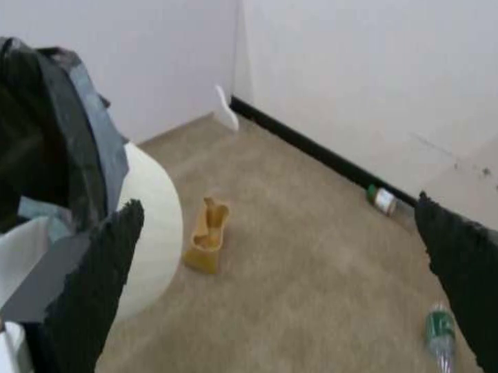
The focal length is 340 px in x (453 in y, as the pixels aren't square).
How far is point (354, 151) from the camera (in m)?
1.219
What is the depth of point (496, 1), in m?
0.832
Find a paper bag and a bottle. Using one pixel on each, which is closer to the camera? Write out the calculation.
Paper bag: at (208, 233), depth ~ 86.1 cm
Bottle: at (443, 351), depth ~ 73.2 cm
Comparison: 73.2 < 86.1
Answer: bottle
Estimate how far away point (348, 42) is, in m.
1.108
